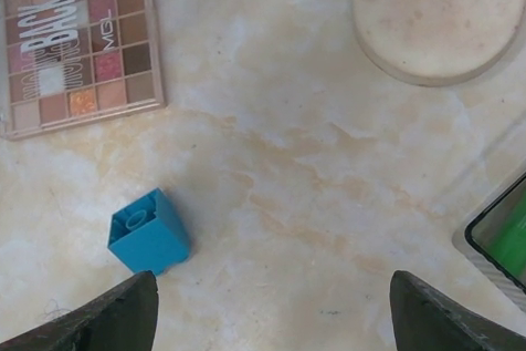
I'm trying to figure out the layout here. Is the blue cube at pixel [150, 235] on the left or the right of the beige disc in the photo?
Left
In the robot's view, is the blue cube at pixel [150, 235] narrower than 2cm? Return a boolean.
False
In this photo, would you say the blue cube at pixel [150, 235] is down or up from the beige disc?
Down
